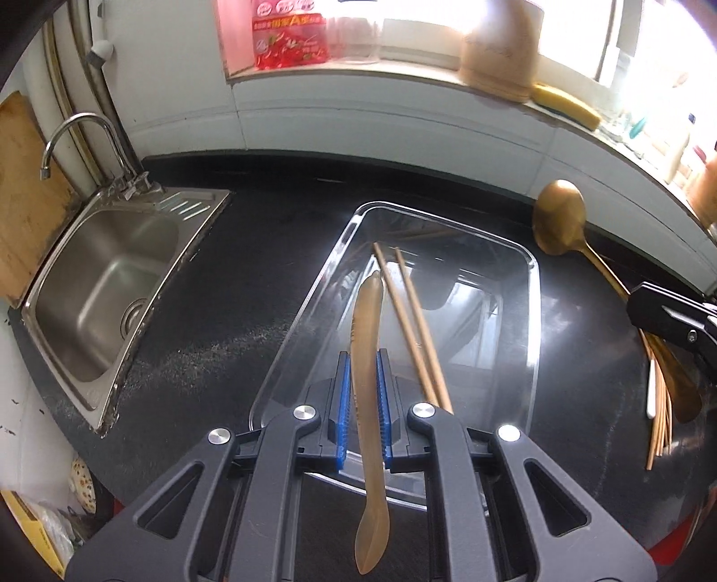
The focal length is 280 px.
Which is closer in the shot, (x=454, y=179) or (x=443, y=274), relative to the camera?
(x=443, y=274)

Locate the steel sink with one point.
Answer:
[107, 286]

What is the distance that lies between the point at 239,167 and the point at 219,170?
0.047m

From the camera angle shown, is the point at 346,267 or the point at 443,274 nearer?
the point at 346,267

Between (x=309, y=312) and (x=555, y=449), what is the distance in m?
0.278

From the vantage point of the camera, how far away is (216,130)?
36.1 centimetres

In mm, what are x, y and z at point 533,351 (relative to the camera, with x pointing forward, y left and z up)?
(204, -154, -53)

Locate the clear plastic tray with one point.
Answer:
[531,313]

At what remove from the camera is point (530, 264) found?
0.253 meters

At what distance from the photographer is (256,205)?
1.189 ft

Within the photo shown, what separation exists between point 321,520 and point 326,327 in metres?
0.179

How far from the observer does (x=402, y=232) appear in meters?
0.305

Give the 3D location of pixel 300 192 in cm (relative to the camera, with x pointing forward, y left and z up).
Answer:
(37.6, 8.5, 14.2)

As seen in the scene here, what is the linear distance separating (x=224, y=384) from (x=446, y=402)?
20.3 cm

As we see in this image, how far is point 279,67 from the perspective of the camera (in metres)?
0.268

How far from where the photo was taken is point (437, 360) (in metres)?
0.237

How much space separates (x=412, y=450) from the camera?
0.067 metres

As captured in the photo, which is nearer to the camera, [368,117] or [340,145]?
[368,117]

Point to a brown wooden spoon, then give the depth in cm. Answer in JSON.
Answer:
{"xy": [365, 358], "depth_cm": 11.7}

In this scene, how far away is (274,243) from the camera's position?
0.323 meters
